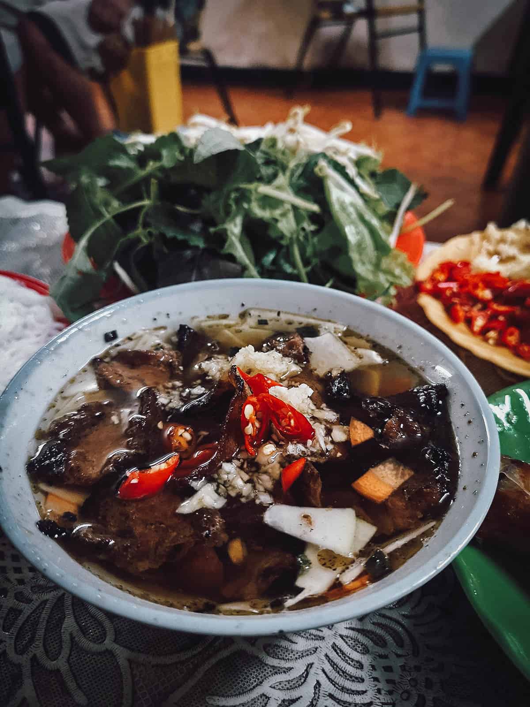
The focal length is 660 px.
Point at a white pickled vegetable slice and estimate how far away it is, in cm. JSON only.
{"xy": [316, 525], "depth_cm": 19.2}
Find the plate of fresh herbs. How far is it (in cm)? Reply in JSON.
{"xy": [232, 210], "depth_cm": 29.0}
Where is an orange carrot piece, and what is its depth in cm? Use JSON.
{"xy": [349, 587], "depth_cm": 17.5}
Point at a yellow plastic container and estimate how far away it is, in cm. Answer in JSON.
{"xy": [150, 90], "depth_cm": 65.9}
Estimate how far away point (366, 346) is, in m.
0.239
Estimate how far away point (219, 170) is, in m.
0.297
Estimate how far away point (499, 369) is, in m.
0.277
